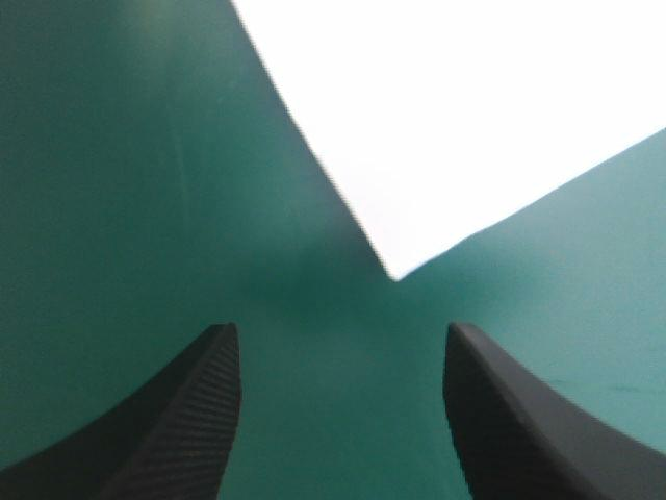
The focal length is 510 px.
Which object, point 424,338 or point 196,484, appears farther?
point 424,338

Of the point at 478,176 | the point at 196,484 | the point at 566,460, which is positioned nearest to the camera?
the point at 566,460

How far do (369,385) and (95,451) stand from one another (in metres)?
0.120

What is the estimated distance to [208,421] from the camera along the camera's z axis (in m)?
0.098

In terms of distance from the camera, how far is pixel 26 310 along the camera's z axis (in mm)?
187

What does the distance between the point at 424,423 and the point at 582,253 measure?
0.077 metres

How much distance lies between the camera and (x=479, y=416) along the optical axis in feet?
0.318

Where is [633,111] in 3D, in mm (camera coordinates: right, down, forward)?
(90, -34, 155)

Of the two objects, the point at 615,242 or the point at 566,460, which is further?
the point at 615,242

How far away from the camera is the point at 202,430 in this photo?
9.5cm

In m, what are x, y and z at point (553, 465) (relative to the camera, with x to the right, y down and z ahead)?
(0.028, 0.031, 0.067)

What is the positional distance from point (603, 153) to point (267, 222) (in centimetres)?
10.7

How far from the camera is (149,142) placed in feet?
0.576

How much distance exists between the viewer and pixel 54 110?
0.177m

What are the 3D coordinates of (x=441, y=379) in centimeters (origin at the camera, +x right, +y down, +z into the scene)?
(3.7, 5.1, 17.3)

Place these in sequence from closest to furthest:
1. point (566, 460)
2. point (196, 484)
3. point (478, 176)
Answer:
point (566, 460) → point (196, 484) → point (478, 176)

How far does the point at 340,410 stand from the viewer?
181 mm

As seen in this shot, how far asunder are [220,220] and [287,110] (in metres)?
0.044

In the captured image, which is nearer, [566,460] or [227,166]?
[566,460]

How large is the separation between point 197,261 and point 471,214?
0.093m

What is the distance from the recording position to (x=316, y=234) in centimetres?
17.1

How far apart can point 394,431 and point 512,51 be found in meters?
0.130

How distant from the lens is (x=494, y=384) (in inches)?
3.54
